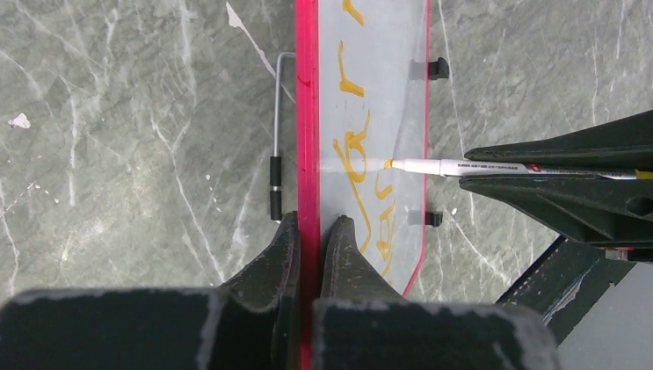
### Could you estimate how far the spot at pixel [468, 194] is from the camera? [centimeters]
42.5 cm

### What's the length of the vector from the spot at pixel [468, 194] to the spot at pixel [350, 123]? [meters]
0.315 m

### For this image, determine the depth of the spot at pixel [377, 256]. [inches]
7.8 in

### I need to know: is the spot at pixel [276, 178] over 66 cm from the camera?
no

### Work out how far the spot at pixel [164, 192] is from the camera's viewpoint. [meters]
0.317 m

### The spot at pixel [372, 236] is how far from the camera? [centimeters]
18.7 cm

